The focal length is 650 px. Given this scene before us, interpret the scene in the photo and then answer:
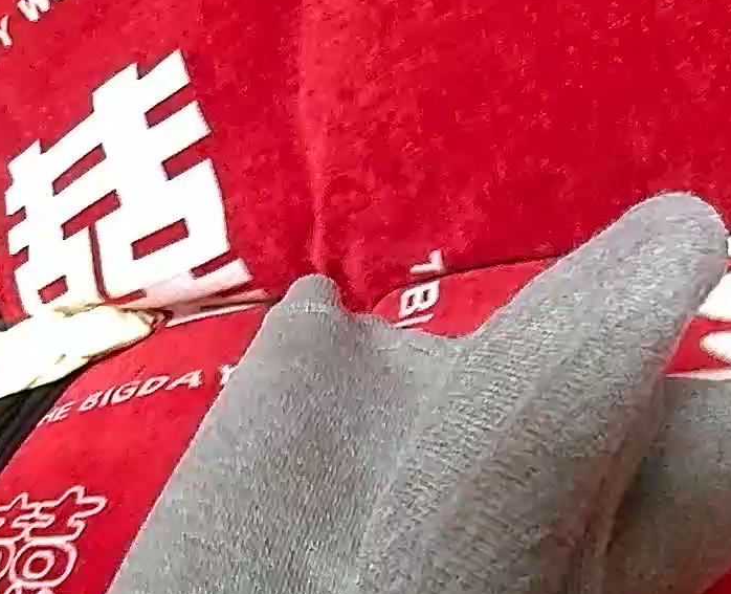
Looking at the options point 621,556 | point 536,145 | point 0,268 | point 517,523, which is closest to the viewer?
point 517,523

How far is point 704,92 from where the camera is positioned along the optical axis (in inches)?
12.35

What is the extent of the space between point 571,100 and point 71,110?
0.489 meters

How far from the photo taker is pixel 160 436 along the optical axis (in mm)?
487

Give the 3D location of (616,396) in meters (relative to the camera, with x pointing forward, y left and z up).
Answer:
(0.093, -0.038, -0.014)

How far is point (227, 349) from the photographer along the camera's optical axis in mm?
565

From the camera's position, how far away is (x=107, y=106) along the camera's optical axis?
22.72 inches

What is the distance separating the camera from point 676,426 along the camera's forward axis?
0.117m

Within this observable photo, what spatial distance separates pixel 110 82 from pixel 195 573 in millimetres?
536

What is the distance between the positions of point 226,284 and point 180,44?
0.224 metres

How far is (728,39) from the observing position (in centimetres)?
29.4

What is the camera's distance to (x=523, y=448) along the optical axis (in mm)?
90

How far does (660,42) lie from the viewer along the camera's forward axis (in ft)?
1.031

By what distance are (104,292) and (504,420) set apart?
2.027 ft

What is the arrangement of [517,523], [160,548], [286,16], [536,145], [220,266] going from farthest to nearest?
[220,266]
[286,16]
[536,145]
[160,548]
[517,523]

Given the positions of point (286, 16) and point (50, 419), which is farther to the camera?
point (50, 419)

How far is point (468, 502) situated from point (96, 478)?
460mm

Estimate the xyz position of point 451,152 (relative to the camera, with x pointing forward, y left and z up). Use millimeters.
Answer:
(415, -53, 96)

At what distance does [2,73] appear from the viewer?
634mm

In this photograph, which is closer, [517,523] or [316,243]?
[517,523]

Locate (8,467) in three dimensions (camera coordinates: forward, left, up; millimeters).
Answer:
(569, 366, -144)

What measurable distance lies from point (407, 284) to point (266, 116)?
182 mm

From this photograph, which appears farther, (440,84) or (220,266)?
(220,266)
